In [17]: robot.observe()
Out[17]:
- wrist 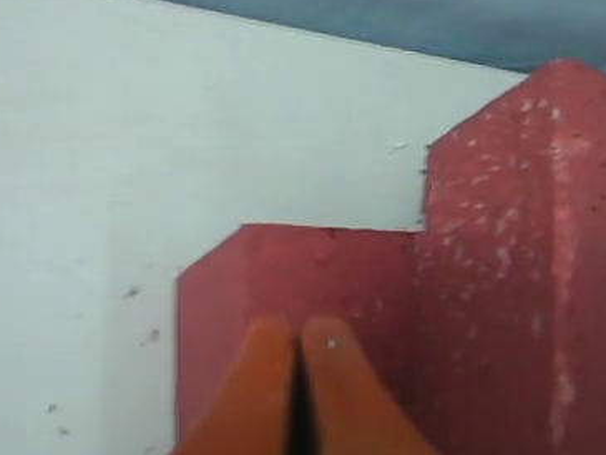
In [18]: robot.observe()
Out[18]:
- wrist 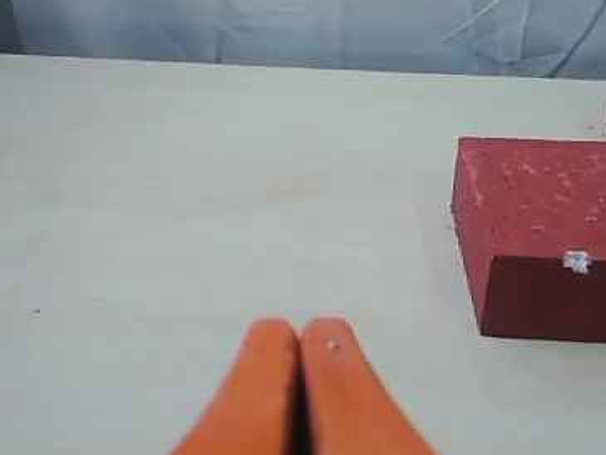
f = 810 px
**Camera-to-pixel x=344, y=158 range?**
55.7 cm

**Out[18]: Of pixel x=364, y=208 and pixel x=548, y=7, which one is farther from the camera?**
pixel x=548, y=7

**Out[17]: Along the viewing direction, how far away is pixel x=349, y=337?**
10.9 cm

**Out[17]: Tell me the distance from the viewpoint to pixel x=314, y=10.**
27.7 cm

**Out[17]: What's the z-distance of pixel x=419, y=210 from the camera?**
26.7 cm

